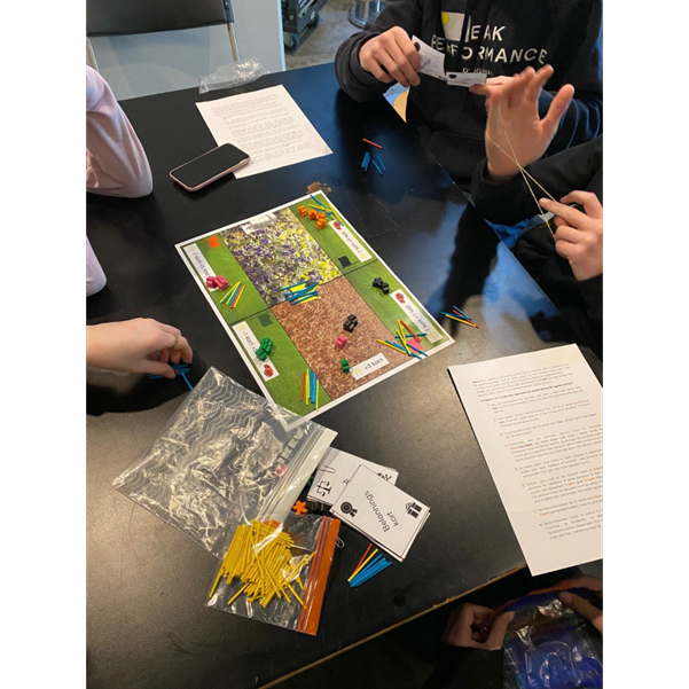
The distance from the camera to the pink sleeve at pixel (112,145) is 81.0 cm.
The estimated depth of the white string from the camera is 93.5 cm.
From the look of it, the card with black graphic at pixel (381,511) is 64.5 cm from the camera.
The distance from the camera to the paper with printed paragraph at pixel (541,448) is 69.9 cm.
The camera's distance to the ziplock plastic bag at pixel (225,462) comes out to 67.3 cm.
